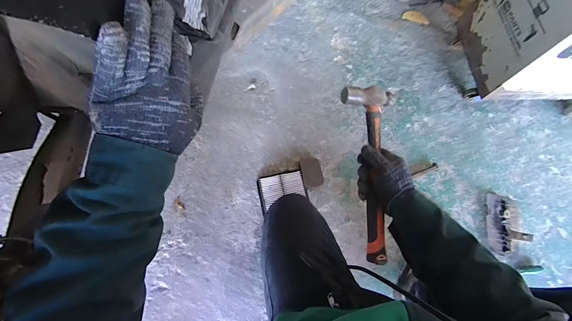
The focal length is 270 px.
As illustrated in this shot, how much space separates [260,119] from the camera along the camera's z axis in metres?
0.999

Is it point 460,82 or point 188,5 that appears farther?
point 460,82

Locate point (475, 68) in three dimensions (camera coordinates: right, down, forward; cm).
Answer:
(70.6, -34.4, 99.6)

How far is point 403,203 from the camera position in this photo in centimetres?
45.1

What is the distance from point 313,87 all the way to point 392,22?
1.682ft

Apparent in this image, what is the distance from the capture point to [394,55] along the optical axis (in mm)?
1150

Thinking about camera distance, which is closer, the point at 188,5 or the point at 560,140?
the point at 188,5

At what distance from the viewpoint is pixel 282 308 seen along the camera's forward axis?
54.7 cm

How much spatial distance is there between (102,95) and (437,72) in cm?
122.2

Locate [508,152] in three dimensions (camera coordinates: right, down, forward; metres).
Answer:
(0.853, -0.031, 1.023)

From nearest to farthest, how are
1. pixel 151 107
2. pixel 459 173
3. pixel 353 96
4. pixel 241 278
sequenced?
pixel 151 107 < pixel 353 96 < pixel 241 278 < pixel 459 173

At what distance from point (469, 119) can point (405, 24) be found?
518 millimetres

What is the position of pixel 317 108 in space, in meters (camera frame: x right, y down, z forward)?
(0.123, -0.202, 1.032)

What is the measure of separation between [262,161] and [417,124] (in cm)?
61.7

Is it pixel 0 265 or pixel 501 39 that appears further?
pixel 501 39

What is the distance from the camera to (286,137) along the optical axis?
3.222 ft

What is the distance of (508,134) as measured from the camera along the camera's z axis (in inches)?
40.65

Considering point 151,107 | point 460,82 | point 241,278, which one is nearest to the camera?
point 151,107

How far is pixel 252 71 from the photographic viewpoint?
107.0 centimetres

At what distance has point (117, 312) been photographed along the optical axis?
25.8 cm

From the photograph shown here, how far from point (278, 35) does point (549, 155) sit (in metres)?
1.163

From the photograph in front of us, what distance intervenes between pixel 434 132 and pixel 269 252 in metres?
0.787

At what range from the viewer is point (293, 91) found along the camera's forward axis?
104.9 cm
